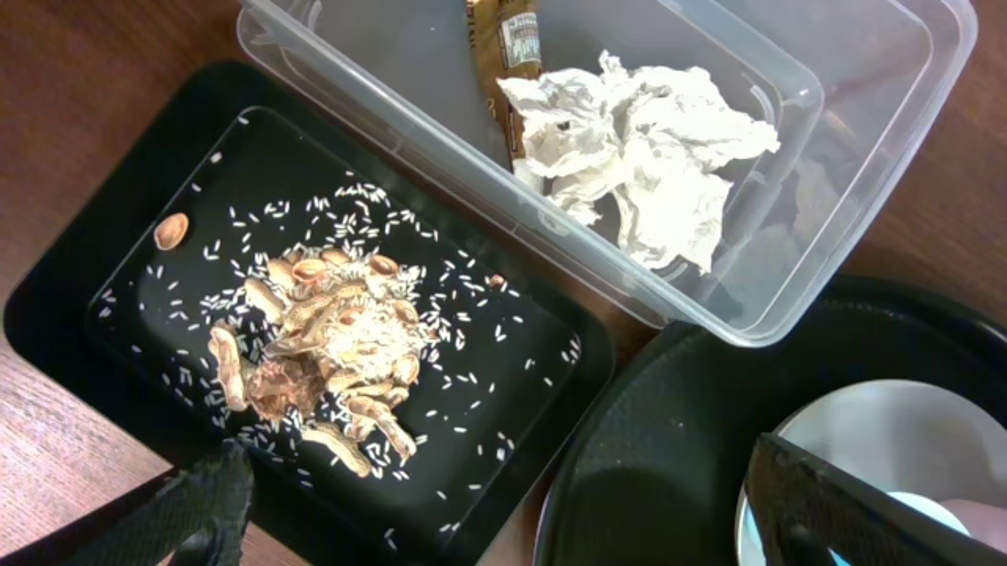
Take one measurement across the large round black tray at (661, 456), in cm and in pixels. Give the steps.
True size ≈ 29.2 cm
Edge pixels: (540, 528), (968, 308)
Apparent size = √((968 - 540)² + (528 - 308)²) = 481 px
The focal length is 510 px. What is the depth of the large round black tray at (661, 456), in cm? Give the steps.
Distance = focal length · true size / apparent size = 510 · 29.2 / 481 = 31.0 cm
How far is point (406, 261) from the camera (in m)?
0.302
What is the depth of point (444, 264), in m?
0.304
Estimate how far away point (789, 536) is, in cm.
8.3
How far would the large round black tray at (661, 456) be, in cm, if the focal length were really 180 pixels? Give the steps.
Distance = focal length · true size / apparent size = 180 · 29.2 / 481 = 10.9 cm
